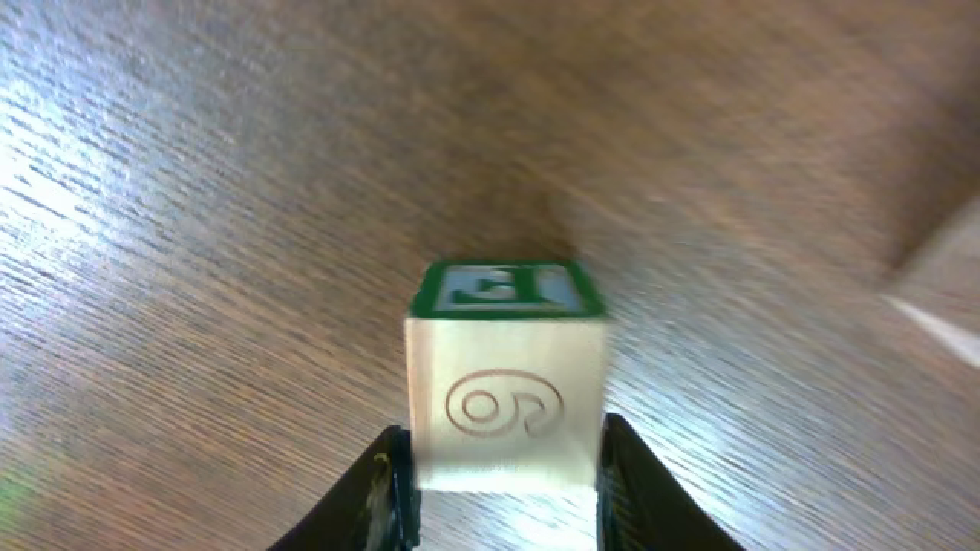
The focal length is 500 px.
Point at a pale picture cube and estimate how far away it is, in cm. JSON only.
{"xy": [506, 323], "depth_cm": 7.3}
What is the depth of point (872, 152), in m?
0.093
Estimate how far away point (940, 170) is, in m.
0.093
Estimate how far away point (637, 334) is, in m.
0.105
